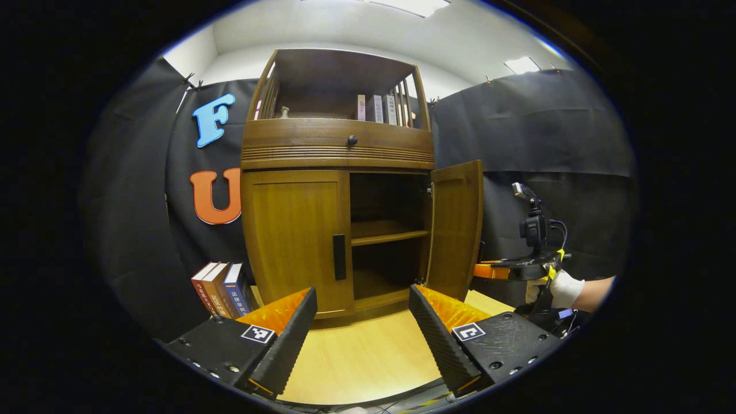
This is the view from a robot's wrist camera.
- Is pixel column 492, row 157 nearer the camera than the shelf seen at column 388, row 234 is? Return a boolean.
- false
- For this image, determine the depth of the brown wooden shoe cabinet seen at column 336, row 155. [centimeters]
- 45.3cm
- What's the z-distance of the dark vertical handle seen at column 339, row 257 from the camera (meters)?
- 0.458m
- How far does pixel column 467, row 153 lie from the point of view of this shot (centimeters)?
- 108.3cm
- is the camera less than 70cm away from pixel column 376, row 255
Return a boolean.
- false
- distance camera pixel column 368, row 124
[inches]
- 18.7in
